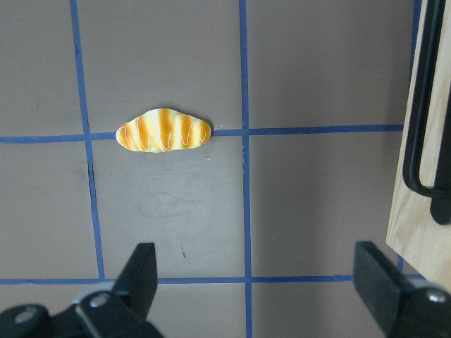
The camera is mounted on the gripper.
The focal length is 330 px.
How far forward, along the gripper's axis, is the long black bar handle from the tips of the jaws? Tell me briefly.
Close to 114 mm.
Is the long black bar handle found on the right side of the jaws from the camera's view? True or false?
true
